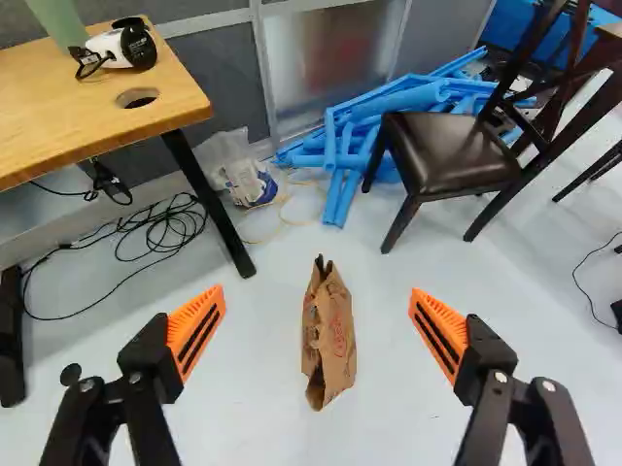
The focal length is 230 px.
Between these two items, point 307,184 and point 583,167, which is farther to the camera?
point 583,167

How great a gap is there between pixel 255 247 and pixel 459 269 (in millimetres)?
936

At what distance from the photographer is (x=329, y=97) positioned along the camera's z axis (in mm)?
1324

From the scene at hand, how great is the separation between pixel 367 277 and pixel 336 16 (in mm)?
1185

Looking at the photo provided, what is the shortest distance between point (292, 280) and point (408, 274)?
1.685 ft

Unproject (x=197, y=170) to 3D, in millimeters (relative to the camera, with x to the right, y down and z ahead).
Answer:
(-368, -216, 693)

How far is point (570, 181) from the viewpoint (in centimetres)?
138.4

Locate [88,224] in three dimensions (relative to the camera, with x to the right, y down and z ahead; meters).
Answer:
(-1.081, -0.082, 1.062)

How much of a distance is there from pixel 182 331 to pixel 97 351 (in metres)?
1.090

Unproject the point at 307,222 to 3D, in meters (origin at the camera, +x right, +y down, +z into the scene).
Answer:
(-0.065, -0.097, 1.154)

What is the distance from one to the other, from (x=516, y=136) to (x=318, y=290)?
1.764 m

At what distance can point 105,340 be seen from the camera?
85.3 centimetres

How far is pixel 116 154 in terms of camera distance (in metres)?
0.943

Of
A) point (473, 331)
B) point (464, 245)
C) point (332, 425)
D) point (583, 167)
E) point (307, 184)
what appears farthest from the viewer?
point (583, 167)

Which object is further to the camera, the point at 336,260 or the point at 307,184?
the point at 307,184

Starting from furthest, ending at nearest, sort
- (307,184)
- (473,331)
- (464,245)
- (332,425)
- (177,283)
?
(307,184), (464,245), (177,283), (332,425), (473,331)

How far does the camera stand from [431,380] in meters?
0.820

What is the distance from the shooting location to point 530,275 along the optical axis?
104.3 centimetres

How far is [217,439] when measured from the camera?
0.719 m

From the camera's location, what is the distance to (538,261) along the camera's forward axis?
108.2cm

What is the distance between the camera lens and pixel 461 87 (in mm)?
1255

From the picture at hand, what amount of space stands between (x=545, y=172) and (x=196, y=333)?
6.592 ft

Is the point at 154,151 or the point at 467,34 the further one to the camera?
the point at 467,34
